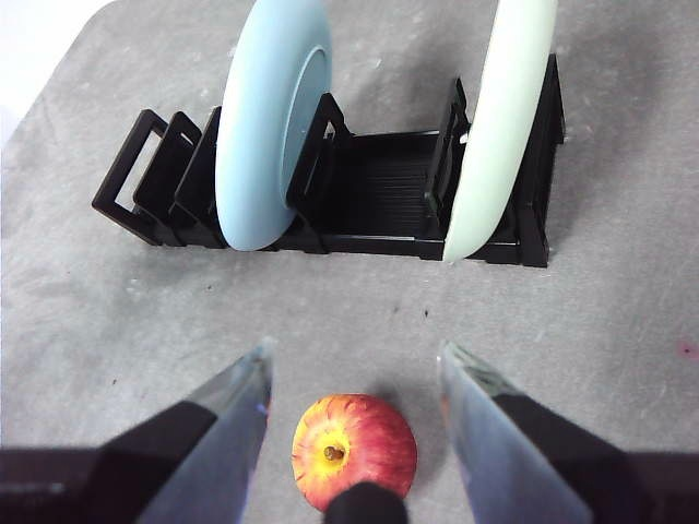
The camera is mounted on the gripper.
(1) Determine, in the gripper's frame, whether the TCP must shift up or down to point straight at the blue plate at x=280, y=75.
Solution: up
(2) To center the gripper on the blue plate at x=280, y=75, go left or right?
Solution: left
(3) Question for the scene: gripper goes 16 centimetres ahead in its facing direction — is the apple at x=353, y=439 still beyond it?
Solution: no
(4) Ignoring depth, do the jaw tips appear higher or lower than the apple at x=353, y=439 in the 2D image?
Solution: higher
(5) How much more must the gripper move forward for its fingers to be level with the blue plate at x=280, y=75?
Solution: around 19.4 centimetres
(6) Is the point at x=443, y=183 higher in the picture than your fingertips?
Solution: yes
